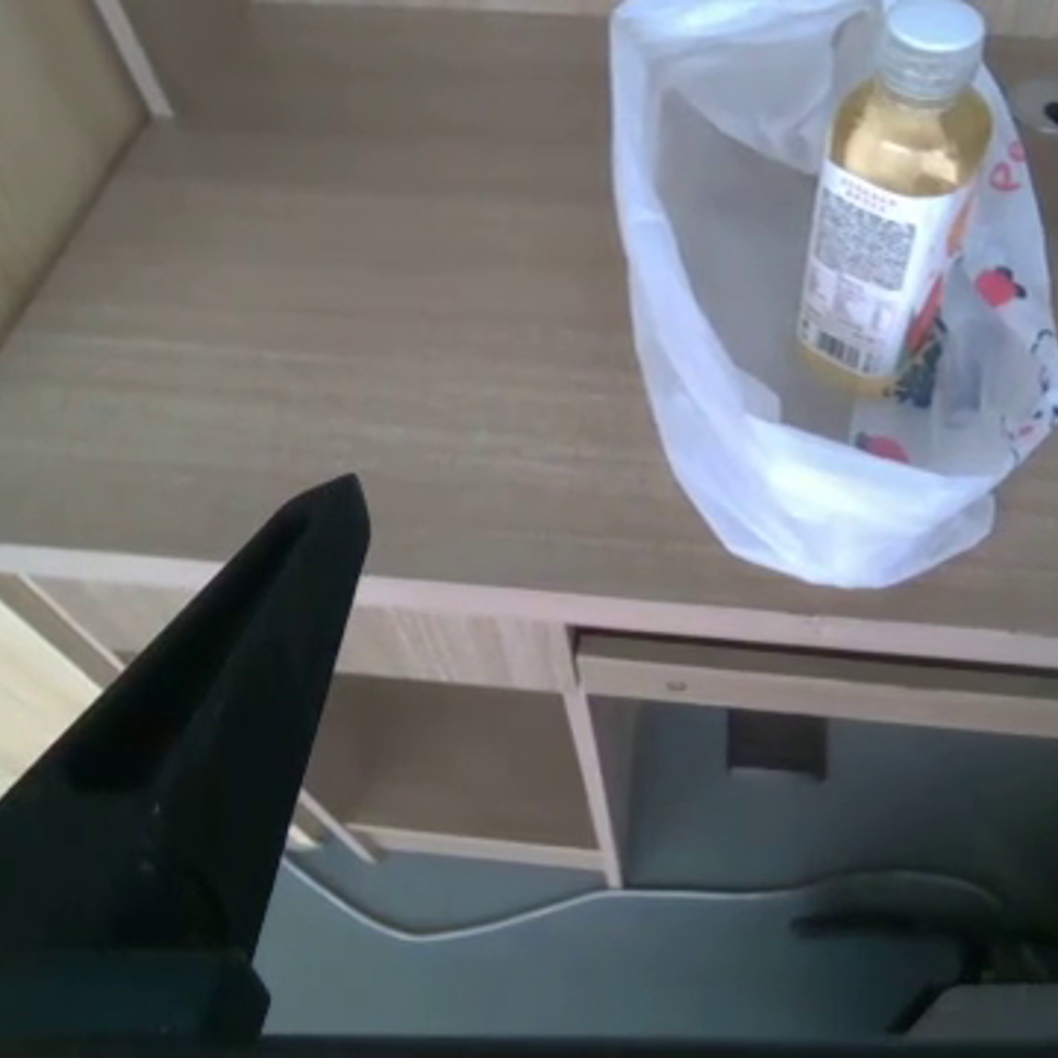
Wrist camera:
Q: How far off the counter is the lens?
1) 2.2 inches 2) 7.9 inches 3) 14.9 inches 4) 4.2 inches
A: 3
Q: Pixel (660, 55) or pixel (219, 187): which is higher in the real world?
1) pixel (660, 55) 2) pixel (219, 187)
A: 1
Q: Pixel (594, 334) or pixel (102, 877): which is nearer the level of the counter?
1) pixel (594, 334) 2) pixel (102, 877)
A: 1
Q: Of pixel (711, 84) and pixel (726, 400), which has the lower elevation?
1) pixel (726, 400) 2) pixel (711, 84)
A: 2
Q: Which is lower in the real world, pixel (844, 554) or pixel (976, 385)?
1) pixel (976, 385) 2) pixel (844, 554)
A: 1
